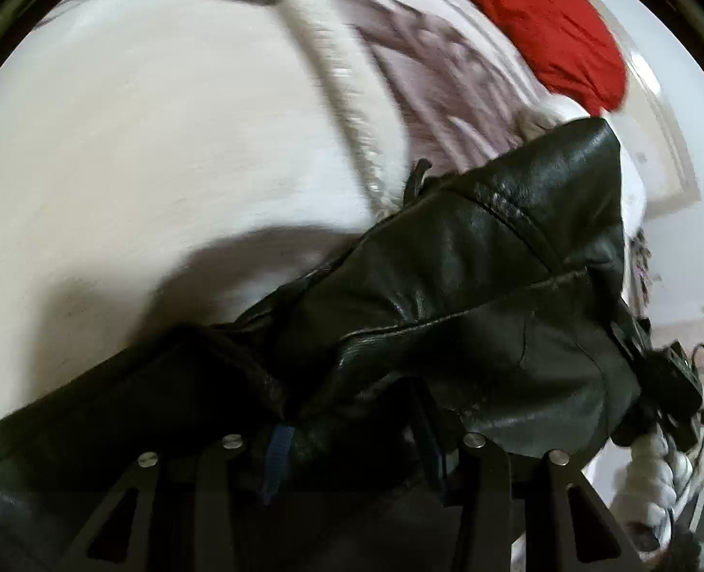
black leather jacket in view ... true
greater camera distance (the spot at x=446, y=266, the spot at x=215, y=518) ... spot at x=446, y=266
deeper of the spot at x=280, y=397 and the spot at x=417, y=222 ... spot at x=417, y=222
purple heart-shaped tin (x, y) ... not in the image
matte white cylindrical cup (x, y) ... no matte white cylindrical cup in this image
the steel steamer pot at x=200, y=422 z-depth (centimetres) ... steel steamer pot not visible
